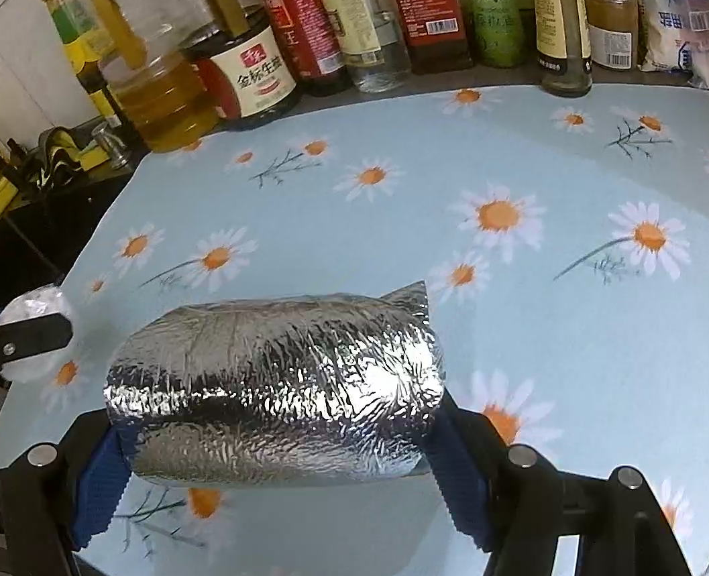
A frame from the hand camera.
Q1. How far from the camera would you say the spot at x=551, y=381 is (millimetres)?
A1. 182 mm

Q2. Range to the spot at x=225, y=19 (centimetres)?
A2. 30.8 cm

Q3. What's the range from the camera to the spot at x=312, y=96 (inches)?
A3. 16.2 in

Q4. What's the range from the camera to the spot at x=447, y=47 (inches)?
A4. 13.8 in

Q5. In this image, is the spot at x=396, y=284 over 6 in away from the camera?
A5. yes

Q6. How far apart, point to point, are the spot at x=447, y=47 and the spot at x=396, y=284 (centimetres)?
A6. 26.8 cm

